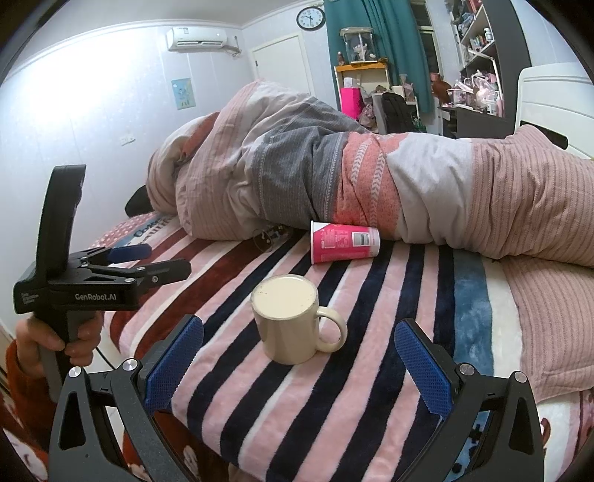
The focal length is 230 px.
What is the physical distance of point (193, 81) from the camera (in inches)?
81.87

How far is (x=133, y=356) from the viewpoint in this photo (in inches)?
12.34

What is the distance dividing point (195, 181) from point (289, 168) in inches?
8.84

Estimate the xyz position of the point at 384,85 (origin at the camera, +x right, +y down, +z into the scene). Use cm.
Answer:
(108.1, -204.8, 210.2)

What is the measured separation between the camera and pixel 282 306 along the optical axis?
0.25 meters

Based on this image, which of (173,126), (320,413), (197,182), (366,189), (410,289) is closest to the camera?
(320,413)

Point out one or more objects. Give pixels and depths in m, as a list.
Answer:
- cream mug [290, 320]: 0.238 m
- striped blanket [371, 370]: 0.246 m

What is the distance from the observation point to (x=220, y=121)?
0.45m

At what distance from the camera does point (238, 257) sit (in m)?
0.51

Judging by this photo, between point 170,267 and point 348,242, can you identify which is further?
point 348,242

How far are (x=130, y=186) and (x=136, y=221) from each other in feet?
4.85

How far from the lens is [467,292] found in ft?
0.98

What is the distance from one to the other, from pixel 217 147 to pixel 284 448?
1.785 feet

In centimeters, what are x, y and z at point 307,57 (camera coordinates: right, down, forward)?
(15.1, -271.4, 232.0)

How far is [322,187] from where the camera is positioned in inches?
16.40

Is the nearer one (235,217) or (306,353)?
(306,353)

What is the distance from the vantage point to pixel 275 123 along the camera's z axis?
44.8 cm

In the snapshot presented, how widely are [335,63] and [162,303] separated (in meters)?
3.16
